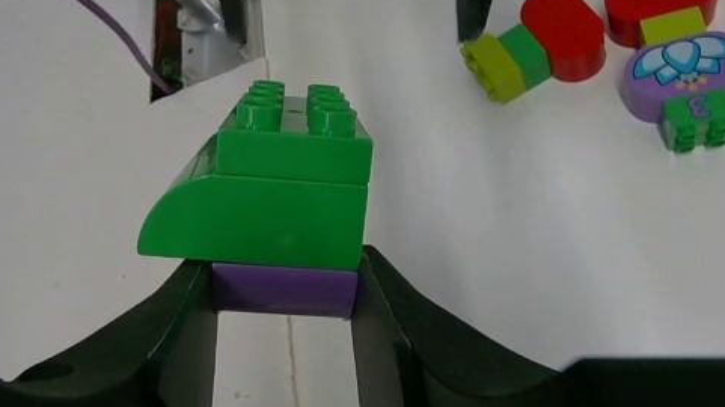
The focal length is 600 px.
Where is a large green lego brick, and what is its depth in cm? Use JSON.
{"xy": [276, 136], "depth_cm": 11.9}
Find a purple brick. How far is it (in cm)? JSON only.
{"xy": [263, 290], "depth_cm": 13.0}
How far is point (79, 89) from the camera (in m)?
0.651
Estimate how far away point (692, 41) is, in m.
0.345
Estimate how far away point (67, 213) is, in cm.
58.0
